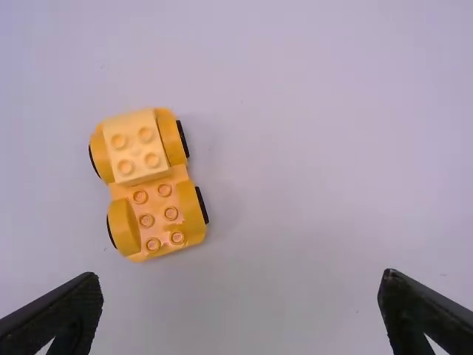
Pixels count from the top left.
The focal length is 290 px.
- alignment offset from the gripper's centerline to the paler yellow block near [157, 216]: left: 5cm, down: 3cm
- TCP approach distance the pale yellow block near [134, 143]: 9cm
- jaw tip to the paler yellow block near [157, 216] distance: 11cm
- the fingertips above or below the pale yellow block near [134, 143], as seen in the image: below
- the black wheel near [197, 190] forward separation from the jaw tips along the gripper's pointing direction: 10cm
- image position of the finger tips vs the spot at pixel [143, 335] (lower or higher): higher
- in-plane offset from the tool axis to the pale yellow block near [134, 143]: left: 6cm, up: 2cm
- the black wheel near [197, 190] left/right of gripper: left
